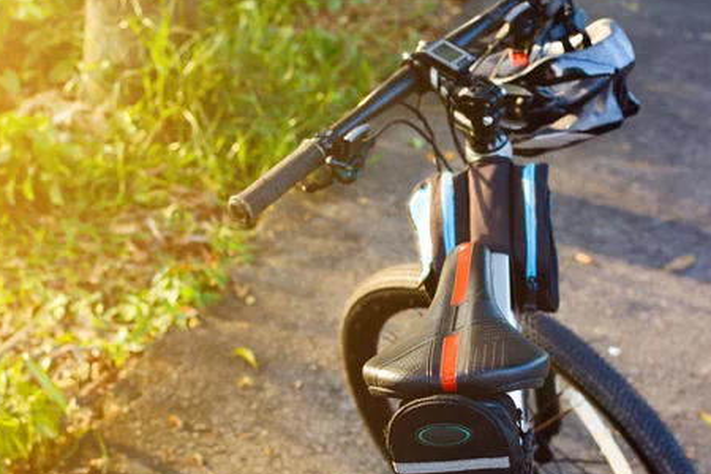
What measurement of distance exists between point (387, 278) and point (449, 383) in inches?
35.2

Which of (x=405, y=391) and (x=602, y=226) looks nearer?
(x=405, y=391)

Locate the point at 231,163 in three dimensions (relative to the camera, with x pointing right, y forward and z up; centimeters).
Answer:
(-65, 473, 38)

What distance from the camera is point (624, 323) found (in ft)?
13.3

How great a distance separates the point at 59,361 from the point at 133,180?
3.84 ft

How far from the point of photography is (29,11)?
5082 mm

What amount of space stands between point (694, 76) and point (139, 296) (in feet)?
13.0

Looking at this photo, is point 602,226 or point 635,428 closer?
point 635,428

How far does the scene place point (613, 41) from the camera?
2.17 metres

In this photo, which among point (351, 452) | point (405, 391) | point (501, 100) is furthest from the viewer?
point (351, 452)

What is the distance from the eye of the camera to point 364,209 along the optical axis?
476 cm

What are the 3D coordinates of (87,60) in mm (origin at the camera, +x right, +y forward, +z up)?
(-1455, 4909, 957)

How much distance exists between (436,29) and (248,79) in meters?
1.87

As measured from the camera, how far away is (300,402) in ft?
11.9

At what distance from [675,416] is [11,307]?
9.15 ft

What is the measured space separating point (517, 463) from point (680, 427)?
7.32 ft

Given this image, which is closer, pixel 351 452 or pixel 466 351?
pixel 466 351

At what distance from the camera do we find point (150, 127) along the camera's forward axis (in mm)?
4745

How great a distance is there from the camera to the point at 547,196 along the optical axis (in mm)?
2085

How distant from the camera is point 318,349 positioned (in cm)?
389

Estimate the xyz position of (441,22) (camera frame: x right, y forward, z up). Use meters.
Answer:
(0.60, 6.39, 1.50)

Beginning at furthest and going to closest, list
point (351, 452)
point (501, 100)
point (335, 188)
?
1. point (335, 188)
2. point (351, 452)
3. point (501, 100)

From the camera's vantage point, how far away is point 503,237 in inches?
81.0
